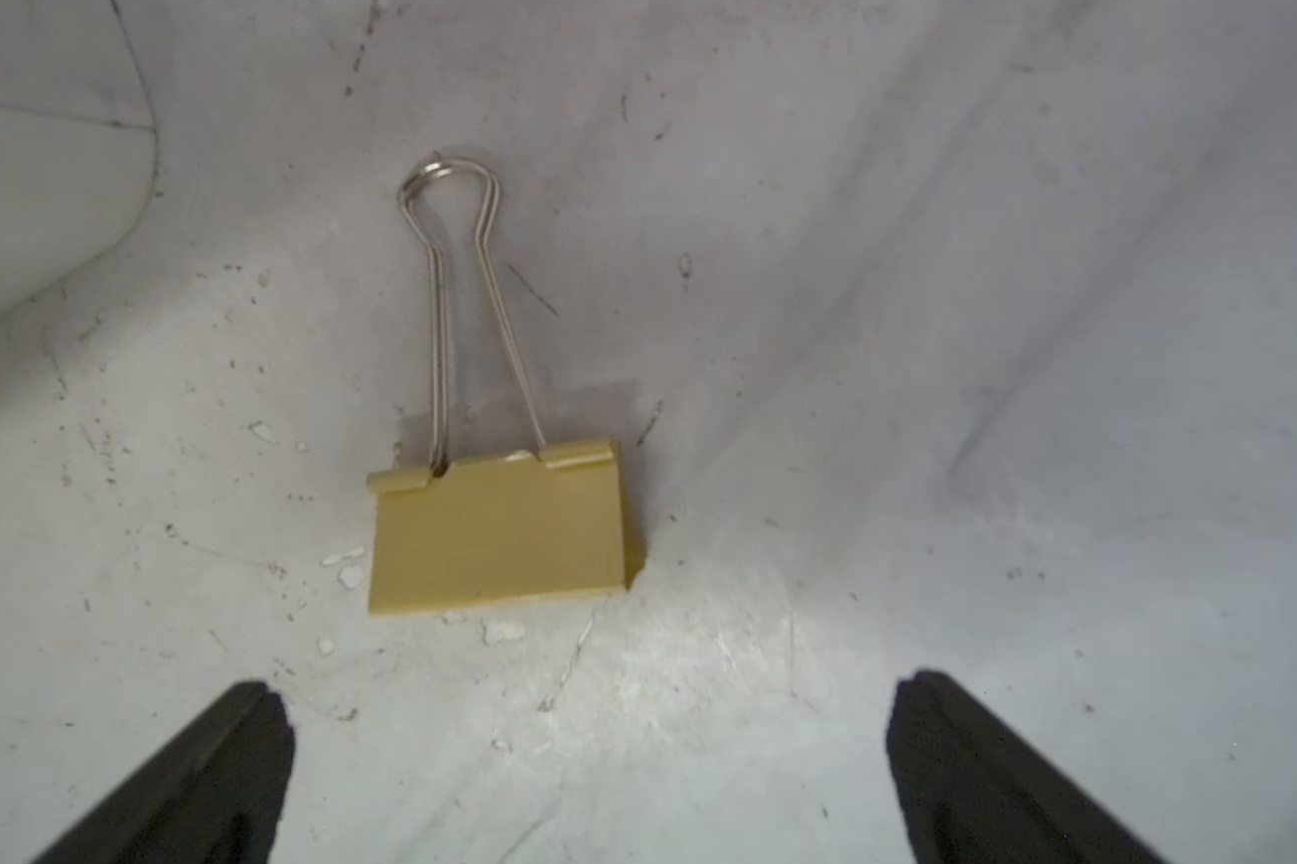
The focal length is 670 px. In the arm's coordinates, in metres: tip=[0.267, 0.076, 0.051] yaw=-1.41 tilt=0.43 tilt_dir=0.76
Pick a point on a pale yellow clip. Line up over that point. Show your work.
Pale yellow clip: pixel (509, 525)
Going straight down, the gripper lands at: (635, 577)
Error right in the image ≈ -0.022 m
Error up in the image ≈ 0.013 m
Image right, in the arm's axes = (cos(yaw), sin(yaw)) = (cos(-1.41), sin(-1.41)) = (0.160, -0.987)
Image up, in the arm's axes = (-sin(yaw), cos(yaw)) = (0.987, 0.160)
Move = error right × image right + error up × image up = -0.022 × (0.160, -0.987) + 0.013 × (0.987, 0.160) = (0.009, 0.024) m
New position = tip + move = (0.267, 0.076) + (0.009, 0.024) = (0.276, 0.100) m
Length of the move = √(0.009² + 0.024²) = 0.026 m
Lined up before moving (within 0.02 m)? 0.026 ≥ 0.02, so no
